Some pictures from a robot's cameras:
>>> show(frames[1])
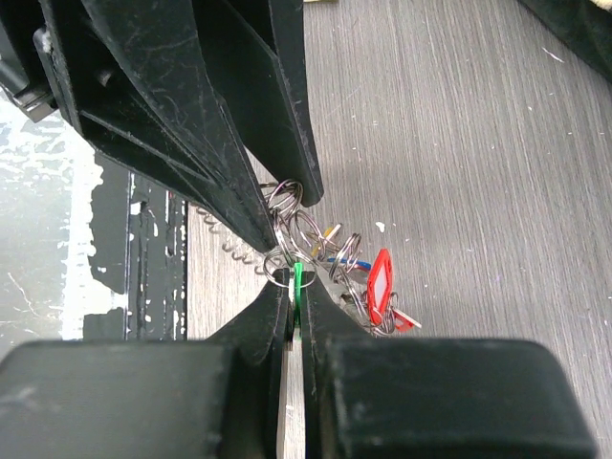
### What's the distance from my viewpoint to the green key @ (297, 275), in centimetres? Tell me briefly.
12.6 centimeters, roughly.

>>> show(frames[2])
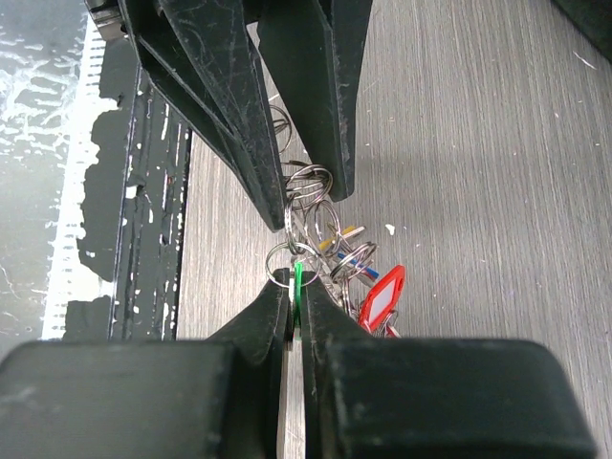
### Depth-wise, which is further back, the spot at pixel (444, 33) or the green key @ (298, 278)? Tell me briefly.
That's the spot at pixel (444, 33).

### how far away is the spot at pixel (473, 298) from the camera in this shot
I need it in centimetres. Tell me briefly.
That's 31.6 centimeters.

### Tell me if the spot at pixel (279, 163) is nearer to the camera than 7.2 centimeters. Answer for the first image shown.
nope

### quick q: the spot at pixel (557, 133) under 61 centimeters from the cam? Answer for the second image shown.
yep

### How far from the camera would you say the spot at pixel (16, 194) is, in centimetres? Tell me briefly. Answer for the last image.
Roughly 37.9 centimeters from the viewpoint.

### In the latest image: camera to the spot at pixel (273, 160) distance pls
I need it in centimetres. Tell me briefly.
The depth is 12.1 centimeters.

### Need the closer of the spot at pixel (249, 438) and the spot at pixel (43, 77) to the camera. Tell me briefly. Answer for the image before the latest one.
The spot at pixel (249, 438) is the nearer one.

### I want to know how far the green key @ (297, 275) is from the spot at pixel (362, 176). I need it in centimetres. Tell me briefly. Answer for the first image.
Roughly 26.0 centimeters in a straight line.

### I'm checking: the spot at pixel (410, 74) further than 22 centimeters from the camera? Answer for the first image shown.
yep

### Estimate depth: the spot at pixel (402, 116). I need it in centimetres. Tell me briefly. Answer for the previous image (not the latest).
Maybe 37.5 centimeters.

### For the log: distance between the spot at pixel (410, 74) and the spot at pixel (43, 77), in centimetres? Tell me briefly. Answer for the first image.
My estimate is 35.0 centimeters.

